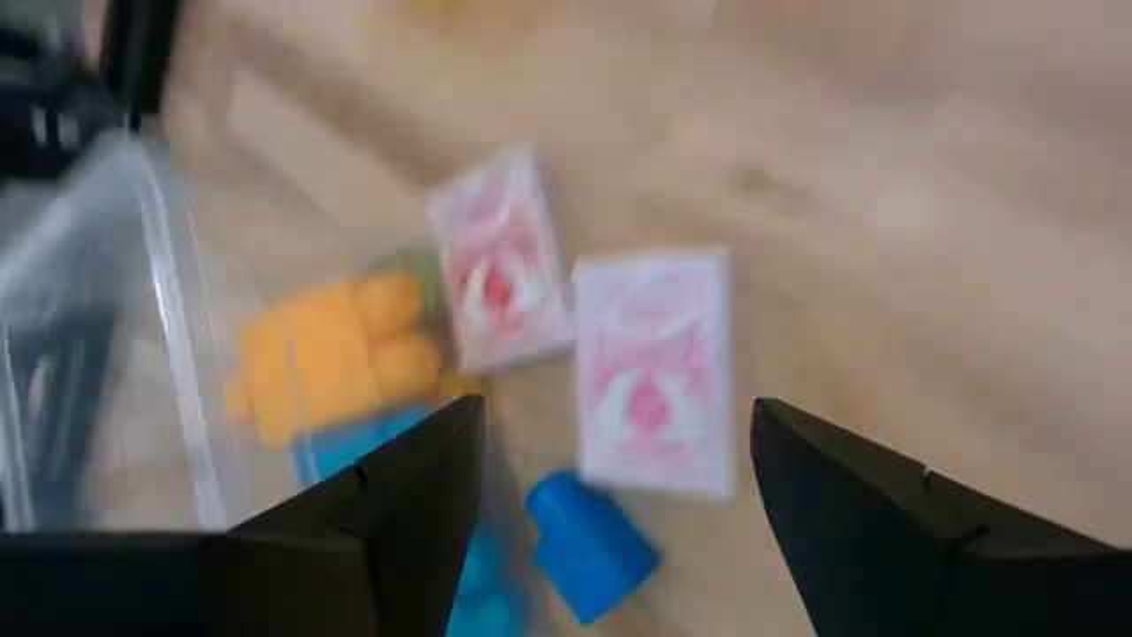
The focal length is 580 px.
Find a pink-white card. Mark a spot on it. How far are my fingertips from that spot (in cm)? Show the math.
Where the fingertips would meet: pixel (622, 418), depth ≈ 10.9 cm
Pink-white card: pixel (650, 298), depth ≈ 22.9 cm
Forward = object depth - fingertip depth = 22.9 - 10.9 = 12.0 cm
Right of the fingertips ≈ 2.2 cm
Down from the fingertips ≈ -2.7 cm
Straight-line distance = √(forward² + right² + down²) = √(12.0² + 2.2² + (-2.7)²) = 12.5 cm
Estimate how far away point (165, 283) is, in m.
0.169
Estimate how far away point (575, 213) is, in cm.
26.7
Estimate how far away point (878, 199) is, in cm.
20.1
